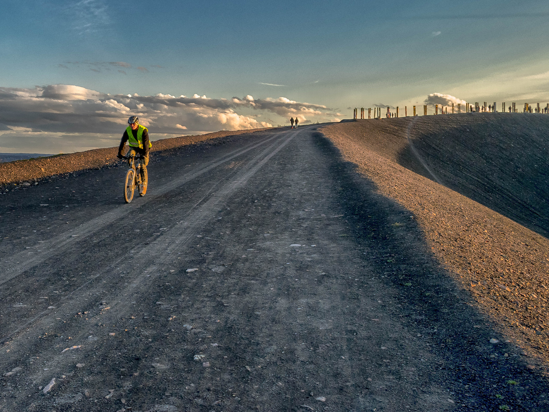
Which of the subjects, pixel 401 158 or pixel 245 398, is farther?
pixel 401 158

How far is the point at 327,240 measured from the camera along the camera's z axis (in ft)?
24.5

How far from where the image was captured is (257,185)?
12307 mm

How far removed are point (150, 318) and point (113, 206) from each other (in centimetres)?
634

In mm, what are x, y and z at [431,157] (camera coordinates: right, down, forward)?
(17168, -5353, 41361)

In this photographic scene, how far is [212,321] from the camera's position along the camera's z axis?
432cm

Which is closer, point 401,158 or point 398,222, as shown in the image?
point 398,222

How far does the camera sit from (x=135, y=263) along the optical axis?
19.6ft

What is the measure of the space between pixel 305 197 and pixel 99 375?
27.0ft

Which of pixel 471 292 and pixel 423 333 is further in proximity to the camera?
pixel 471 292

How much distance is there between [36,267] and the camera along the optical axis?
18.7ft

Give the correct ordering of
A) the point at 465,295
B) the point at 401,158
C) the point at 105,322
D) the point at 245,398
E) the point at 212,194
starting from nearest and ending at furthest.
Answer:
1. the point at 245,398
2. the point at 105,322
3. the point at 465,295
4. the point at 212,194
5. the point at 401,158

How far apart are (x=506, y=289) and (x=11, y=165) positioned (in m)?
17.7

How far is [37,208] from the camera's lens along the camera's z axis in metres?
9.52

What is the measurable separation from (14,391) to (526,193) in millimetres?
47480

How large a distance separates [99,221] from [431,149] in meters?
43.1

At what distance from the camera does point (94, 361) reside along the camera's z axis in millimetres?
3468

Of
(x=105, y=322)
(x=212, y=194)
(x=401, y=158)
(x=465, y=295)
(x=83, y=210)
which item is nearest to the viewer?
(x=105, y=322)

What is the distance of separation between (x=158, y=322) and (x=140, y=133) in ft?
24.2

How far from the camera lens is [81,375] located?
325 centimetres

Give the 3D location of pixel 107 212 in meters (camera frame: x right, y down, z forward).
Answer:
(-4.31, 0.17, 9.12)

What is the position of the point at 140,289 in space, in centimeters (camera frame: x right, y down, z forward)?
(-192, 118, 507)

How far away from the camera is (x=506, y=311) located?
4741 mm
